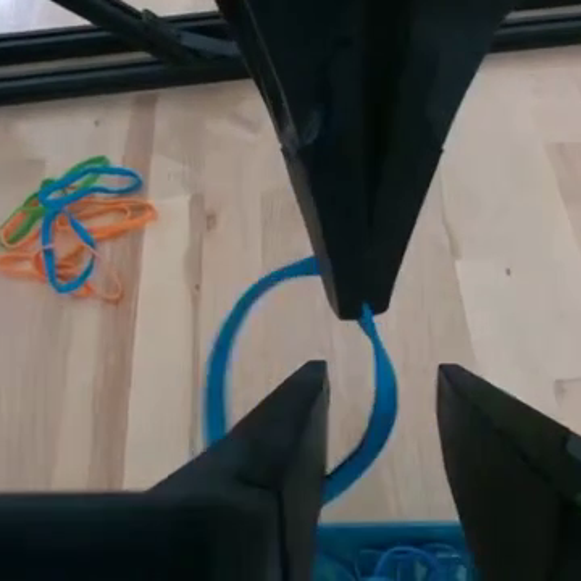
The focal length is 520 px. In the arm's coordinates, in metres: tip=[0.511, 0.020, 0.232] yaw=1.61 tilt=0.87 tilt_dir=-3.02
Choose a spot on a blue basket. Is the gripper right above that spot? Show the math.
Blue basket: at (352, 543)
Spot straight below the gripper: (392, 513)
Error right in the picture ≈ -0.023 m
Error up in the picture ≈ -0.017 m
Picture right, in the arm's axes = (cos(yaw), sin(yaw)) = (cos(1.61), sin(1.61)) = (-0.039, 0.999)
Picture up, in the arm's axes = (-sin(yaw), cos(yaw)) = (-0.999, -0.039)
Move = error right × picture right + error up × picture up = -0.023 × (-0.039, 0.999) + (-0.017) × (-0.999, -0.039) = (0.018, -0.022) m
New position = tip + move = (0.511, 0.020) + (0.018, -0.022) = (0.529, -0.002) m
Length of the move = √(0.018² + (-0.022)²) = 0.028 m
Lined up (within 0.02 m)? 0.028 ≥ 0.02, so no
